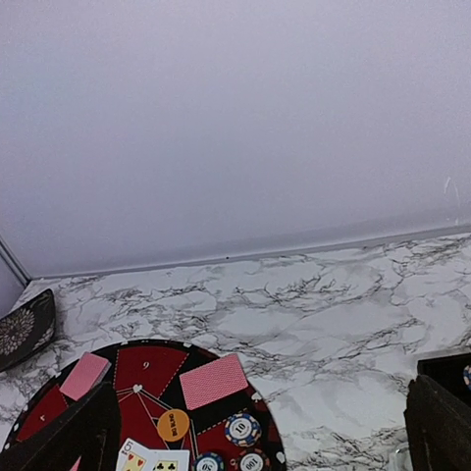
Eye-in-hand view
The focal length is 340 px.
State the lateral offset of the orange disc with respect to the gripper tips. (Unit: cm) A rough figure will do.
Left by 12 cm
left or right of the jaws: the red-backed card seen at column 220, row 378
Left
How far ahead, along the approach direction, is the orange disc from the gripper fingers (cm)? A rough figure will do.
18 cm
How big a vertical shift, in the end effector's frame, aims the gripper at the orange disc (cm)? A rough figure will do.
Down by 31 cm
find the forward offset of the red-backed card seen at column 220, row 378 from the fingertips along the gripper's pointing direction
(Unit: cm) A rough figure will do.
25 cm
